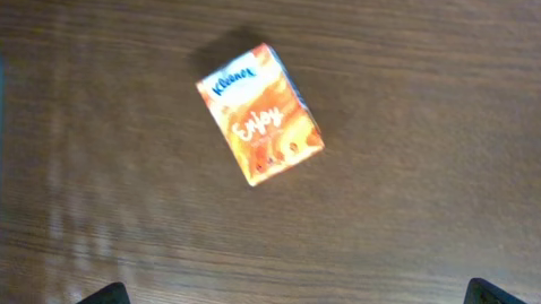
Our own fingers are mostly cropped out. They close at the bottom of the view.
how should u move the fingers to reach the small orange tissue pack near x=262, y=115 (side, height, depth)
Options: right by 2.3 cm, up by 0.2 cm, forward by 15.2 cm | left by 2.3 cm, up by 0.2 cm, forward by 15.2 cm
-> left by 2.3 cm, up by 0.2 cm, forward by 15.2 cm
